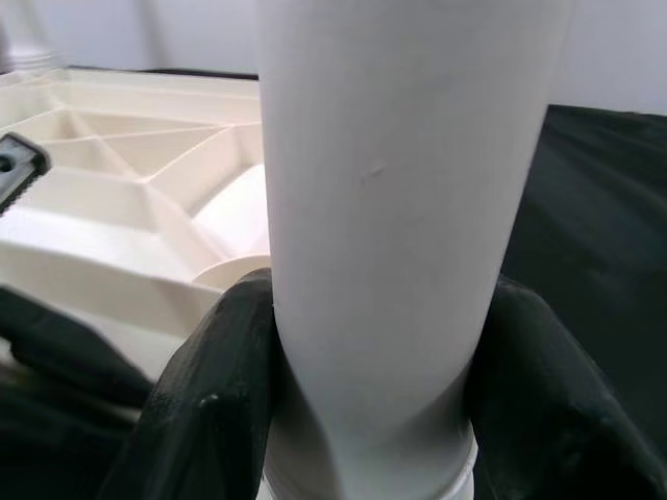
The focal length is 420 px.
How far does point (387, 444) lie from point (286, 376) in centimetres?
1.9

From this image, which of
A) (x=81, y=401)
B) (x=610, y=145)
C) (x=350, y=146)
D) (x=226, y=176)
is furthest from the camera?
(x=610, y=145)

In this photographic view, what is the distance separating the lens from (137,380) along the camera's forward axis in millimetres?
120

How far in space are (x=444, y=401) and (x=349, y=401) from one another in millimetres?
15

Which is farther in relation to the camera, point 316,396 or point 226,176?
point 226,176

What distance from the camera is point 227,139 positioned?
307mm

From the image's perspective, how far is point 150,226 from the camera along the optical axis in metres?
0.237

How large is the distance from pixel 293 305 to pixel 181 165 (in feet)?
0.727

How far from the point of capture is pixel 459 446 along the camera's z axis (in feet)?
0.241

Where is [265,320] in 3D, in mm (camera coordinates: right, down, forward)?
(-10, 12, 65)

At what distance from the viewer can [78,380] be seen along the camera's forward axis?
0.107 meters

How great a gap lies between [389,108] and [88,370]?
0.339 feet

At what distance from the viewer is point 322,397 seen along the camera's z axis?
0.063m

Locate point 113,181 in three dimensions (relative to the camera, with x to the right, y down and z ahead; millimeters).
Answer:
(-124, -36, 240)

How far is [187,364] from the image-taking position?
0.057 m

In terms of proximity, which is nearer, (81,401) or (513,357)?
(513,357)

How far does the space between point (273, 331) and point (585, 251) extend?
0.238 m

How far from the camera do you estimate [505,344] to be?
0.062 m

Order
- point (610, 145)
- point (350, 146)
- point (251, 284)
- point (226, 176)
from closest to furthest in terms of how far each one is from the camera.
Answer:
point (350, 146)
point (251, 284)
point (226, 176)
point (610, 145)

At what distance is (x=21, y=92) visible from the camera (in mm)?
423

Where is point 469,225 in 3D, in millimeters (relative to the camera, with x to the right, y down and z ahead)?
(17, -2, 52)

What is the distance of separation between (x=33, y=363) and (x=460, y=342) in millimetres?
101

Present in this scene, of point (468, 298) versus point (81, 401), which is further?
point (81, 401)
